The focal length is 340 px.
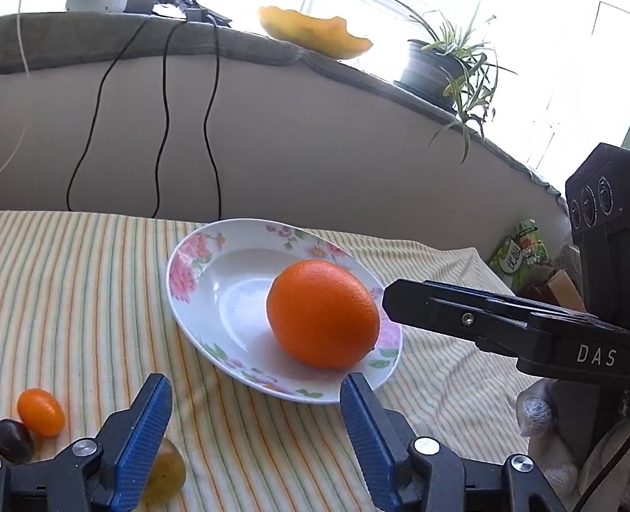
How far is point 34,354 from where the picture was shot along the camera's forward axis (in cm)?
14.9

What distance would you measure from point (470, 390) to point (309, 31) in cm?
46.8

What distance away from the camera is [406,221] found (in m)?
0.68

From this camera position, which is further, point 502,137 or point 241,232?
point 502,137

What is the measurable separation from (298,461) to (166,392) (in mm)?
108

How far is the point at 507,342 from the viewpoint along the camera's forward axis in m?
0.11

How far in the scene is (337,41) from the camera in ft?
1.37

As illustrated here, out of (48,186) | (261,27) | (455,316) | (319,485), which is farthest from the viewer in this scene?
(261,27)

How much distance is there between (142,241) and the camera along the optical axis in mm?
268

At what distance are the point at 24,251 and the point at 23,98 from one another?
0.813ft

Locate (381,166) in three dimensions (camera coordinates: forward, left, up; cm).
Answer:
(57.4, -11.7, 15.3)

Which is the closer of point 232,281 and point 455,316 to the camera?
point 455,316

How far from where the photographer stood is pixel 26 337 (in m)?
0.15

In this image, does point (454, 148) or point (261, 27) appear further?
point (454, 148)

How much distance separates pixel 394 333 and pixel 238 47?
1.232ft

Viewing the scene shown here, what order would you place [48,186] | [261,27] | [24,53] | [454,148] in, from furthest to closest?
[454,148]
[261,27]
[48,186]
[24,53]

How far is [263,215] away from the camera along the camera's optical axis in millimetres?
553

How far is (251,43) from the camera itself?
0.38 meters

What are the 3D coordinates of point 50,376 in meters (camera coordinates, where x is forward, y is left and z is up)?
(0.145, 0.150, -0.067)

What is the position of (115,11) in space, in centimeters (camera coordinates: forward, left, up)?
(29.8, 22.8, 32.2)

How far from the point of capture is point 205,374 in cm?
19.5

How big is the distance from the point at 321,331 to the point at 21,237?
0.840ft

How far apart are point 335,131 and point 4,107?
0.47 metres
